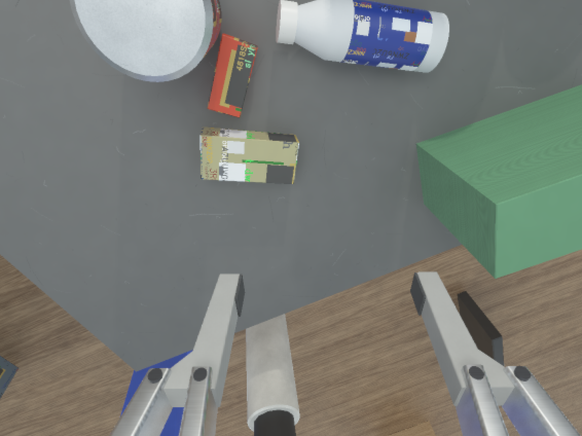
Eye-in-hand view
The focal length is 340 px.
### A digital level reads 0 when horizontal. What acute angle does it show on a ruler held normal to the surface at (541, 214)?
approximately 90 deg

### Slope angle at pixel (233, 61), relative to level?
approximately 0 deg

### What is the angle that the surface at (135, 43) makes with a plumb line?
approximately 90 deg

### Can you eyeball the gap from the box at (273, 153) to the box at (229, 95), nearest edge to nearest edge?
approximately 0.6 inches

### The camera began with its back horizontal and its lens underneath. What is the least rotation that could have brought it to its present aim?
approximately 32 deg

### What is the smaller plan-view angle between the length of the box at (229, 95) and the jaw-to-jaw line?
approximately 70 deg

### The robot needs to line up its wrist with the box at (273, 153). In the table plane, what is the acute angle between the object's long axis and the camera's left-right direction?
approximately 7 deg

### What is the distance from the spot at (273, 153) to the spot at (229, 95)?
approximately 2.5 inches

